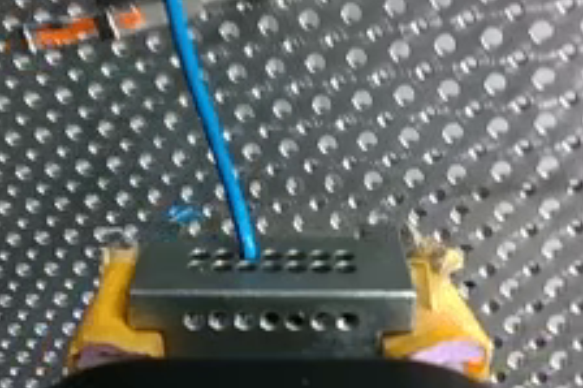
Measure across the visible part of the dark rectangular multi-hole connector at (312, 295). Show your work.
Physical span ≈ 4.3 cm
Edge pixels: (130, 306), (413, 290)
Span in the image = √((413 − 130)² + (306 − 290)²) = 283 px
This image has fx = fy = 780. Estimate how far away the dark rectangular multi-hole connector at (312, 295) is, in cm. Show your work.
Distance = focal length × physical span ÷ span in the image = 780 × 4.3 ÷ 283 = 11.9 cm
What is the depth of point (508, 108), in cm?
34.8
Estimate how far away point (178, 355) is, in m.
0.121
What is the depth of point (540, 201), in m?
0.360
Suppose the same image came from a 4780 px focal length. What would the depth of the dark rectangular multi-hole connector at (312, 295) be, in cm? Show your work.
Distance = focal length × physical span ÷ span in the image = 4780 × 4.3 ÷ 283 = 72.6 cm
